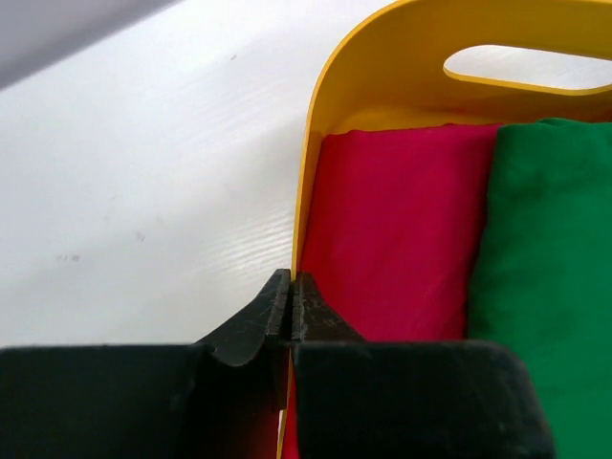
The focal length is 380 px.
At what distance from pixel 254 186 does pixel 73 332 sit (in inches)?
6.94

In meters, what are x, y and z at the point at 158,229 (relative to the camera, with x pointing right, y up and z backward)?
(-0.106, 0.004, -0.263)

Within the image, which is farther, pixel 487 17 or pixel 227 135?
pixel 227 135

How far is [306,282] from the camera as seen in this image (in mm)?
125

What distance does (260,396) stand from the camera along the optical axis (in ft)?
0.173

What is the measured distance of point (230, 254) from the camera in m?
0.263

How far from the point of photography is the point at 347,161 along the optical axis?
0.185 metres

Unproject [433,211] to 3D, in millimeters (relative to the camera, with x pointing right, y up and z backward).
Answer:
(60, 11, -178)

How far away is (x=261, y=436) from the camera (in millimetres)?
69

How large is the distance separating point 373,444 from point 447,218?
162 mm

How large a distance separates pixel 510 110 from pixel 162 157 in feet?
0.725

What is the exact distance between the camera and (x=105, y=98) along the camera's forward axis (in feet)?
0.833

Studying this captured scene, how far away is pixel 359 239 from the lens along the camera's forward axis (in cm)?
18.1

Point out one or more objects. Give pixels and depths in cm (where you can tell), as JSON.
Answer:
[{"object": "yellow tub", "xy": [382, 57]}, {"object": "rolled red shirt", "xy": [392, 239], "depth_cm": 18.0}, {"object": "rolled green shirt", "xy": [545, 258]}]

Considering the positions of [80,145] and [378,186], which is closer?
[378,186]

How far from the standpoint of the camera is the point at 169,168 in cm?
25.7

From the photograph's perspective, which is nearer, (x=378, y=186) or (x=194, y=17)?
(x=378, y=186)

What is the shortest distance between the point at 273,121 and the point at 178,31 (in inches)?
3.42
